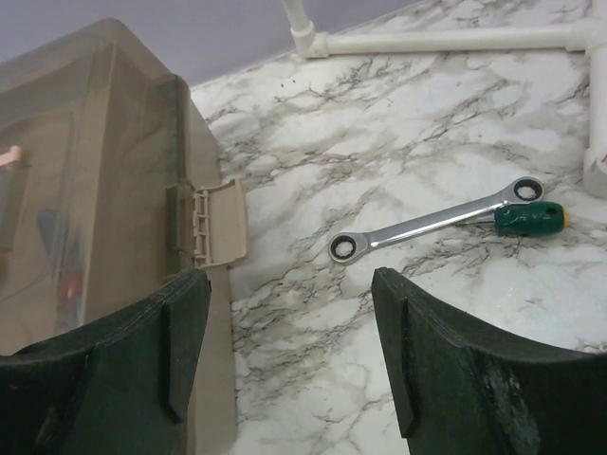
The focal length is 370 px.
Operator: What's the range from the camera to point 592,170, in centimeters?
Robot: 34.5
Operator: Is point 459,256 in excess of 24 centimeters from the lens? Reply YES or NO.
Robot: YES
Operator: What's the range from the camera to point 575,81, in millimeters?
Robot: 424
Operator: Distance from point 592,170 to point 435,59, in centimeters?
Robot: 24.8
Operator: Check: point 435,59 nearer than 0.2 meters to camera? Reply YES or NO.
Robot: NO
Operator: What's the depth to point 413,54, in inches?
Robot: 20.0
